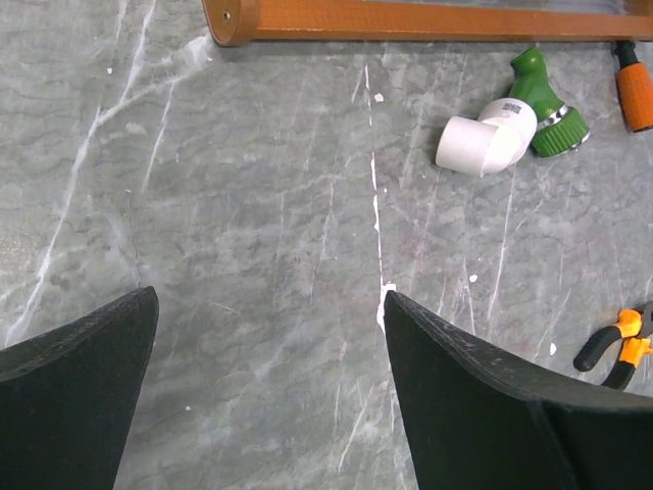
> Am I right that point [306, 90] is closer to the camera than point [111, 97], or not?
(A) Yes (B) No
B
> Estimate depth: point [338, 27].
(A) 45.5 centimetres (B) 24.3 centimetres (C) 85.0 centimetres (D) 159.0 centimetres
B
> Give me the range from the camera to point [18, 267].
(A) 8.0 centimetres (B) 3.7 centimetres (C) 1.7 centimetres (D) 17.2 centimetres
D
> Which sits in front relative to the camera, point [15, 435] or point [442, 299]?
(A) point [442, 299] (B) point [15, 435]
B
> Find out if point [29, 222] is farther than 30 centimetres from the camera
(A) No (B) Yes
A
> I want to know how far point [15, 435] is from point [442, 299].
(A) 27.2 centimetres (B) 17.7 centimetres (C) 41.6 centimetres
A
